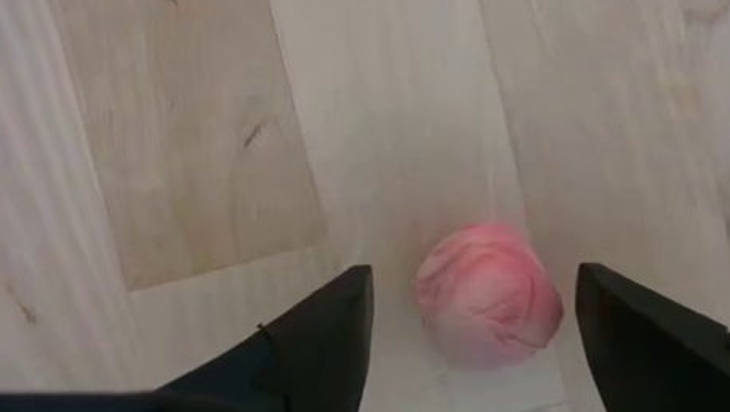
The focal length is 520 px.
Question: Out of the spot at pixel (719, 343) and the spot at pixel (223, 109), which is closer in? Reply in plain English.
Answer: Comparing the spot at pixel (719, 343) and the spot at pixel (223, 109), the smaller distance from the camera belongs to the spot at pixel (719, 343).

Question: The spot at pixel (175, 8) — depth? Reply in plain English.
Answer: The distance between the lens and the spot at pixel (175, 8) is 0.122 m.

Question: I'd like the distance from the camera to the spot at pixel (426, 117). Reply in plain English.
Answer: As far as I can tell, the spot at pixel (426, 117) is 0.119 m from the camera.

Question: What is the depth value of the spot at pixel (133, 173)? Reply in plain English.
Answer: Along the camera's viewing axis, the spot at pixel (133, 173) is 0.124 m out.

